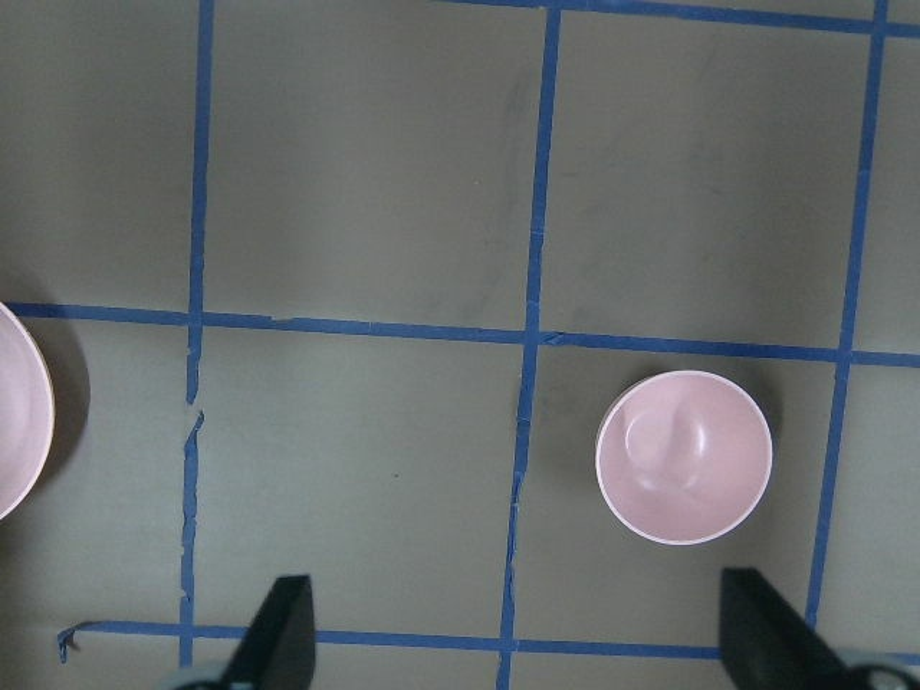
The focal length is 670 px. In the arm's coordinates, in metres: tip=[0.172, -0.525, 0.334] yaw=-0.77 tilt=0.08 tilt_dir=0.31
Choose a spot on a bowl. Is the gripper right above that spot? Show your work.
Bowl: pixel (684, 446)
Spot straight below the gripper: (466, 410)
Offset right in the image ≈ 0.164 m
Offset up in the image ≈ -0.031 m
Image right, in the arm's axes = (cos(yaw), sin(yaw)) = (cos(-0.77), sin(-0.77)) = (0.718, -0.696)
Image up, in the arm's axes = (-sin(yaw), cos(yaw)) = (0.696, 0.718)
Move = offset right × image right + offset up × image up = 0.164 × (0.718, -0.696) + (-0.031) × (0.696, 0.718) = (0.096, -0.136) m
Target = tip + move = (0.172, -0.525) + (0.096, -0.136) = (0.268, -0.661) m
Length of the move = √(0.096² + (-0.136)²) = 0.166 m
Lined up (within 0.02 m)? 0.166 ≥ 0.02, so no
